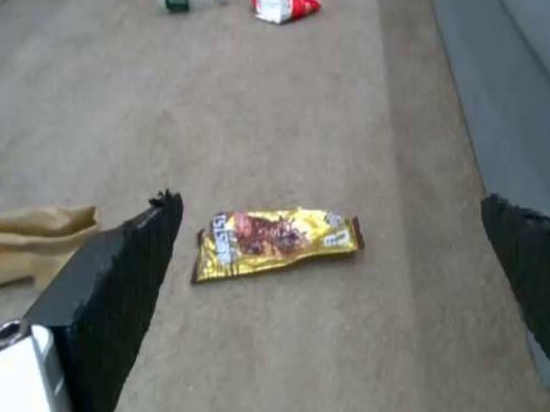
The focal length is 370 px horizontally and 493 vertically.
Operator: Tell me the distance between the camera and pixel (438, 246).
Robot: around 44.0 cm
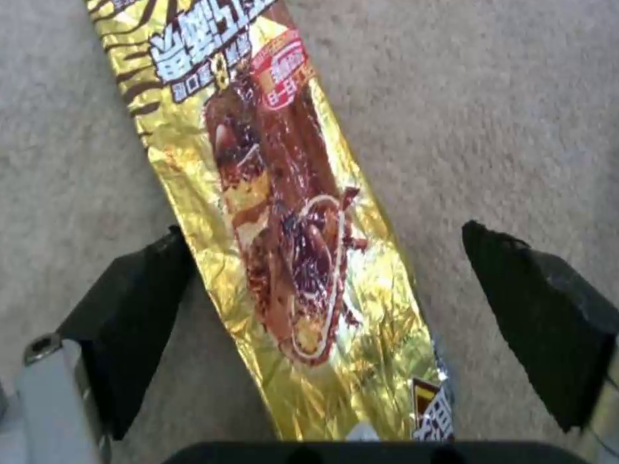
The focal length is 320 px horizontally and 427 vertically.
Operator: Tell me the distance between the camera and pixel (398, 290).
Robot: around 11.1 cm
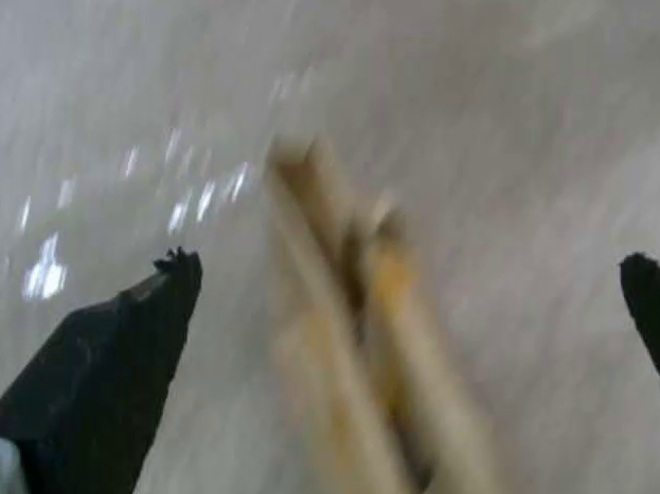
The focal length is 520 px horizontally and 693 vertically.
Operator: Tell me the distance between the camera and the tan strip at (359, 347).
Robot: around 15.3 cm
